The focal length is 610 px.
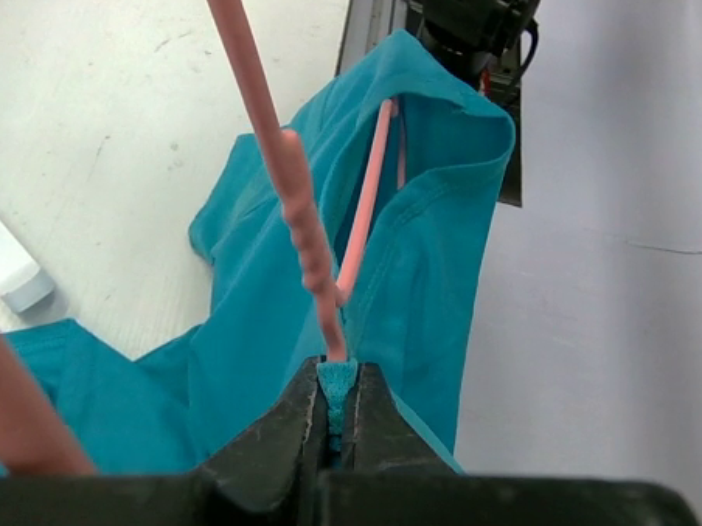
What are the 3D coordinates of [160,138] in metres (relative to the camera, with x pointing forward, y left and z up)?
(0.468, 0.142, 0.093)

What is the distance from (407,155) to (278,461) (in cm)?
20.1

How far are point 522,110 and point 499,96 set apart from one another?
0.081ft

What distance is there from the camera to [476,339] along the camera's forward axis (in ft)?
1.424

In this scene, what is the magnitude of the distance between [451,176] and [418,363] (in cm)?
8.0

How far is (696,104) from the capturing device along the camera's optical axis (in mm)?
608

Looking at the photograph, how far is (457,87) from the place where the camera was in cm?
26.2

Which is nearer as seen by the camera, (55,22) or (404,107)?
(404,107)

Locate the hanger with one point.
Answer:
[252,76]

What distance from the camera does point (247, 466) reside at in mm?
83

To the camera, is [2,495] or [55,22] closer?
[2,495]

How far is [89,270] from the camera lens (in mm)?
406

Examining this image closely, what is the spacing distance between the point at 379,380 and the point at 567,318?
0.369 metres

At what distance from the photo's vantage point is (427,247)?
0.255 m

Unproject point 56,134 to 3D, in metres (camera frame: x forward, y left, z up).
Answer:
(0.452, 0.213, 0.093)

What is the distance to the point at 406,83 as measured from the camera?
0.828 feet

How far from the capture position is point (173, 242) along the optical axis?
0.428m

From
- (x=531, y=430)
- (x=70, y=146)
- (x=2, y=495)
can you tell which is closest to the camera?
(x=2, y=495)
